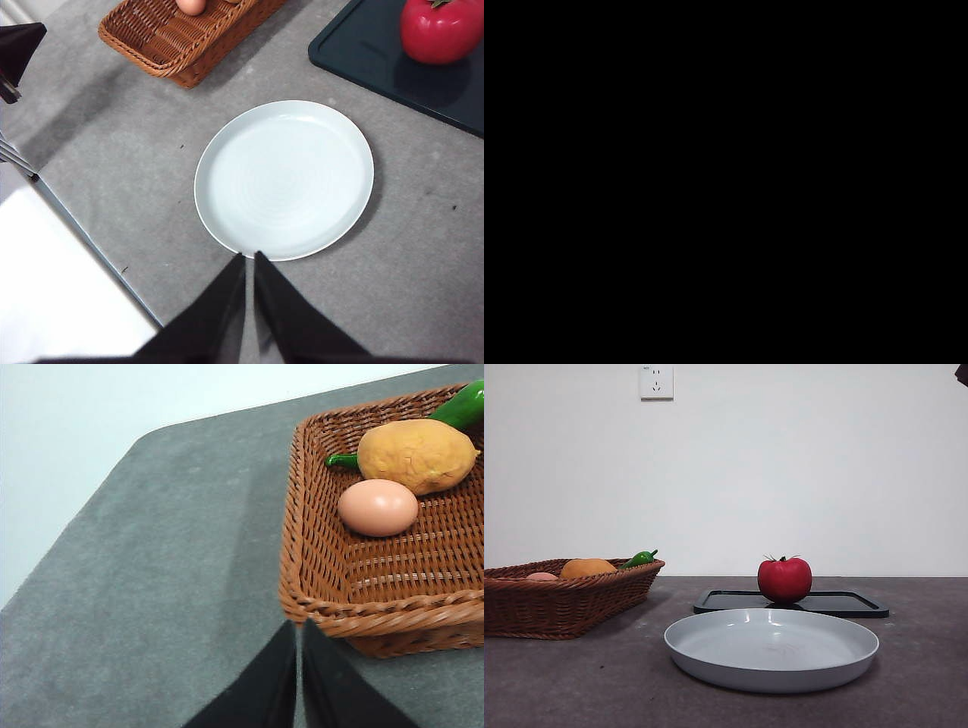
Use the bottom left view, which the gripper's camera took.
Depth estimate for the orange round fruit @ (417, 456), please. (Unit: cm) Round it.
32 cm
Set the gripper width for the egg @ (377, 507): how wide is it (cm)? Round it.
6 cm
what depth is the egg @ (377, 507) at
(Unit: cm) Round it.
30 cm
what is distance between the green chili pepper @ (474, 402) and the wicker basket @ (320, 587)
(Unit: cm) Round it.
23 cm
